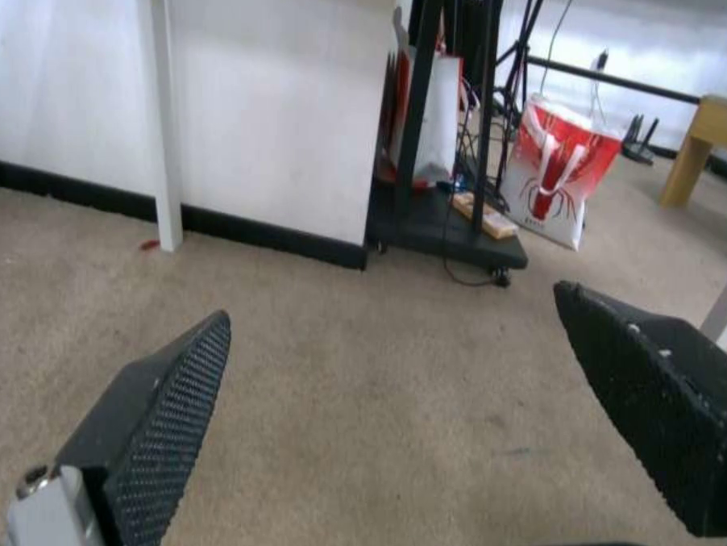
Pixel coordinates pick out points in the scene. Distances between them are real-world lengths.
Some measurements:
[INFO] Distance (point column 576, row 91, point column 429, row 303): 94.9 inches
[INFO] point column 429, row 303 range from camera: 35.4 inches
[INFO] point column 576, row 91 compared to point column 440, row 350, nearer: Point column 440, row 350
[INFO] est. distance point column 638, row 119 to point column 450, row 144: 94.2 inches
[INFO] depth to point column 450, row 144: 42.1 inches
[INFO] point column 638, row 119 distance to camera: 106.7 inches
